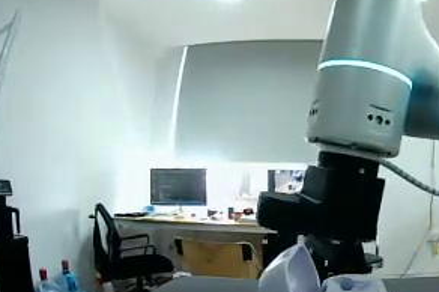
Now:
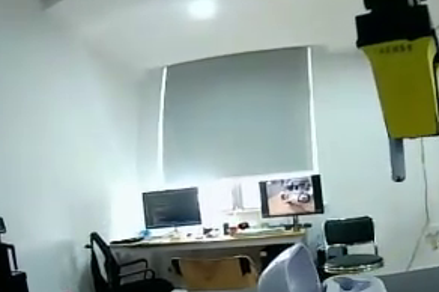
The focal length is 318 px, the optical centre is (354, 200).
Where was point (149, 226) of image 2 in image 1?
[154, 202]
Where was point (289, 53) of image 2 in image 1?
[311, 45]
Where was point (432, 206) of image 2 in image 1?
[436, 212]
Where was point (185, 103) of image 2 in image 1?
[203, 84]
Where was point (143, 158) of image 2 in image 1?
[156, 135]
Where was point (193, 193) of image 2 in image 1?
[201, 174]
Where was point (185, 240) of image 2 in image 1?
[189, 219]
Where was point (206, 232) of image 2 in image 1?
[210, 214]
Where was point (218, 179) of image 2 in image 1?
[227, 163]
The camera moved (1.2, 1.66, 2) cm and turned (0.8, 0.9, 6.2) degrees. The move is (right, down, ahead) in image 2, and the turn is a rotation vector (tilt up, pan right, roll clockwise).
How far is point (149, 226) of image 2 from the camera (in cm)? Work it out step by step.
Match in image 1: (154, 202)
Lens distortion: too large to triangulate
Depth ≈ 239.4 cm
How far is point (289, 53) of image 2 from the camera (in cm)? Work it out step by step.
Match in image 1: (311, 45)
Lens distortion: too large to triangulate
Depth ≈ 283.7 cm
